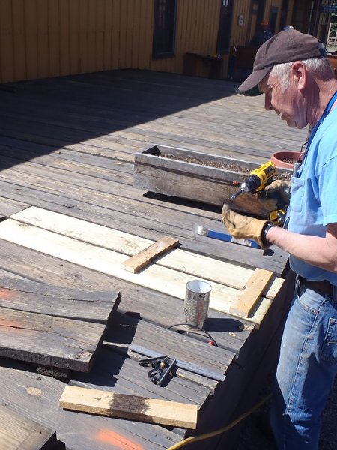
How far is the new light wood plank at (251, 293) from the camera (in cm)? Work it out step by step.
Endpoints: (266, 269), (237, 316)
Physical size ≈ 26.8 cm
Apparent size = sqrt((266 - 237)^2 + (316 - 269)^2) = 55 px
Focal length ≈ 510 px
Depth = focal length * physical size / apparent size = 510 * 26.8 / 55 = 248.5 cm
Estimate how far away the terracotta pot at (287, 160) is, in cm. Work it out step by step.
Endpoints: (270, 157), (301, 160)
Physical size ≈ 23.5 cm
Apparent size = sqrt((301 - 270)^2 + (160 - 157)^2) = 31 px
Depth = focal length * physical size / apparent size = 510 * 23.5 / 31 = 386.6 cm
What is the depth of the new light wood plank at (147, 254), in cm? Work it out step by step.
Endpoints: (126, 270), (174, 238)
Physical size ≈ 32.3 cm
Apparent size = sqrt((174 - 126)^2 + (270 - 238)^2) = 58 px
Depth = focal length * physical size / apparent size = 510 * 32.3 / 58 = 284.0 cm
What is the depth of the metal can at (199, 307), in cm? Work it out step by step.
Endpoints: (200, 279), (193, 325)
Physical size ≈ 19.7 cm
Apparent size = sqrt((200 - 193)^2 + (325 - 279)^2) = 47 px
Depth = focal length * physical size / apparent size = 510 * 19.7 / 47 = 213.8 cm
